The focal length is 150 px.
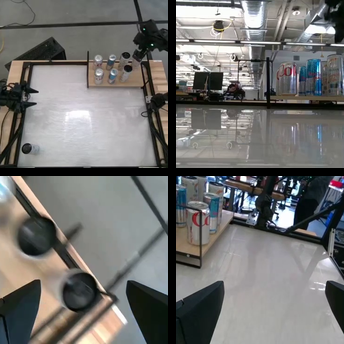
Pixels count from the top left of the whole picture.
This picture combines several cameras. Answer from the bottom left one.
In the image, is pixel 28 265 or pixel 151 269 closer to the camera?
pixel 28 265

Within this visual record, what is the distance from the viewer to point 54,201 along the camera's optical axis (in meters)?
1.205

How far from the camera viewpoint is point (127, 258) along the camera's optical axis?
1529 mm

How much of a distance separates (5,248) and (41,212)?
11.4 cm

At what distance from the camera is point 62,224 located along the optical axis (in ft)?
4.083

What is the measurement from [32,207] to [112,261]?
119.8 centimetres

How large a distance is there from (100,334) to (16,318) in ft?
1.349

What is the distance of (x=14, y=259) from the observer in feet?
1.008

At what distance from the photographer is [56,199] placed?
121.0 cm

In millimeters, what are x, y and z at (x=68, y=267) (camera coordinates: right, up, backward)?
(-39, -18, -378)

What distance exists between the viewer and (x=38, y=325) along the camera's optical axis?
0.330 meters

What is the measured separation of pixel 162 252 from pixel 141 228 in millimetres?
391

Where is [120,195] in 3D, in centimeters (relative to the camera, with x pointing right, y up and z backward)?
(34.3, 61.7, -149.1)

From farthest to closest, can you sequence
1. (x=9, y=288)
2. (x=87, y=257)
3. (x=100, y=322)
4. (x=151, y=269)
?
(x=151, y=269), (x=87, y=257), (x=100, y=322), (x=9, y=288)

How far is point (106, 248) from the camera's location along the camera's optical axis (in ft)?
4.685

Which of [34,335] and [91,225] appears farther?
[91,225]

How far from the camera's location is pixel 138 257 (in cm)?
158.9

